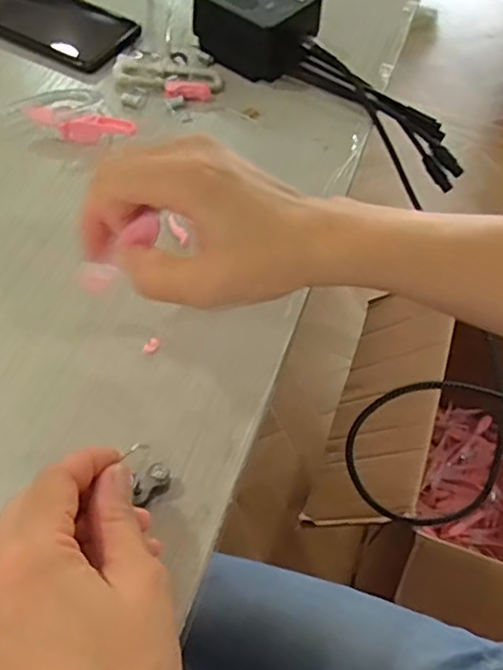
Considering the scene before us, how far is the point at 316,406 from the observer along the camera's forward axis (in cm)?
117.5

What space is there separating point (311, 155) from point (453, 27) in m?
1.97

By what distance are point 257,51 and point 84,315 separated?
25.7 cm

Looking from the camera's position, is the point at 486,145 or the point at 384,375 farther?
the point at 486,145

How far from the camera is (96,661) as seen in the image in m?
0.19

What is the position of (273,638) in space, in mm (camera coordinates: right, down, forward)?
(17, 237, 491)

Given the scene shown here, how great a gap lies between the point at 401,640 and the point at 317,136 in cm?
37.5

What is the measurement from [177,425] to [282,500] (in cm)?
76.5

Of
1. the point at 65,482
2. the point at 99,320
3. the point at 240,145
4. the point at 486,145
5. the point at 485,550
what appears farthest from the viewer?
the point at 486,145

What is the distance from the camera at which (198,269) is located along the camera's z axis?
26.4cm

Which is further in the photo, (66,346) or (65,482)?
(66,346)

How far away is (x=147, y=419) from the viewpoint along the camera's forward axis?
0.33 metres

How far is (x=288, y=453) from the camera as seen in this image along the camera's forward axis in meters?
1.09

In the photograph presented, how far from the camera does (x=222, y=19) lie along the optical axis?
0.47 m

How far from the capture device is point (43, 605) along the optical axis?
192 mm

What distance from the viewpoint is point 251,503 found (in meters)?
1.03

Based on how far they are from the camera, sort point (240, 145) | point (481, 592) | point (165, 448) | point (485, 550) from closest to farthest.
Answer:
point (165, 448), point (240, 145), point (481, 592), point (485, 550)

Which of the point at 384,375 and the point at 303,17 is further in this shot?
the point at 384,375

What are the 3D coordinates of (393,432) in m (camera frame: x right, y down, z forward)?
(0.171, 0.117, 0.757)

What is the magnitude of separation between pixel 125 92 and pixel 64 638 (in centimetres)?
40.6

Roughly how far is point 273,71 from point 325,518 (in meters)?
0.53

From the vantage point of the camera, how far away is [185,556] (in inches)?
11.27

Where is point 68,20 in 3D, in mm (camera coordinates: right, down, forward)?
(-157, -270, 532)
